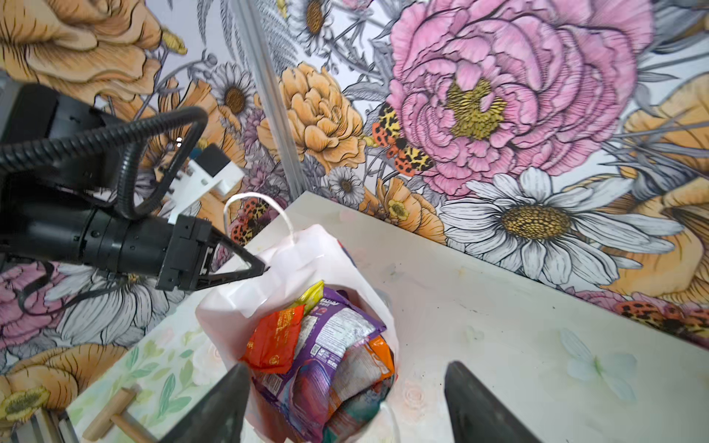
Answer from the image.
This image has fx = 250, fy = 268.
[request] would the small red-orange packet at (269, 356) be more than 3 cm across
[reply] Yep
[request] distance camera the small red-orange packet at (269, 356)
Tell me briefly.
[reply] Approximately 30.7 cm.
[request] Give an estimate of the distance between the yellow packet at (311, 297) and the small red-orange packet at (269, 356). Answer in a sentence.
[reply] It comes to 10.7 cm.
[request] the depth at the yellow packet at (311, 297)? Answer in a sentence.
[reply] That's 39.6 cm.
